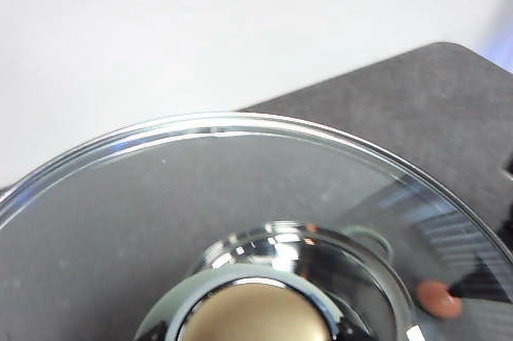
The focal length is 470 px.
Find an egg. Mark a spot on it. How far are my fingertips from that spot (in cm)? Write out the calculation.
Where the fingertips would meet: pixel (252, 335), depth: about 13.3 cm
Egg: pixel (438, 299), depth: about 61.3 cm
Ahead = object depth - fingertip depth = 61.3 - 13.3 = 48.0 cm
Right of the fingertips: about 23.8 cm
Down from the fingertips: about 5.1 cm
Straight-line distance = sqrt(ahead^2 + right^2 + down^2) = sqrt(48.0^2 + 23.8^2 + 5.1^2) = 53.8 cm
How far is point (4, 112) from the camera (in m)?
0.676
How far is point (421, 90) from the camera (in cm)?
98.6
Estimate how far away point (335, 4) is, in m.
0.865
